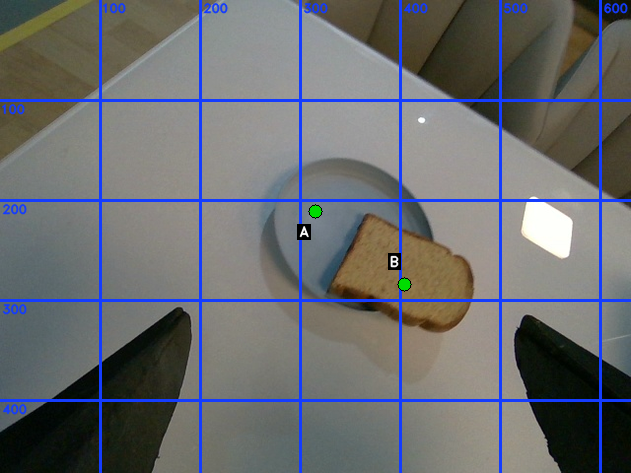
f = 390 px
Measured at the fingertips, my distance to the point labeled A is thirty-seven centimetres.
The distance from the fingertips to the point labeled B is thirty-three centimetres.
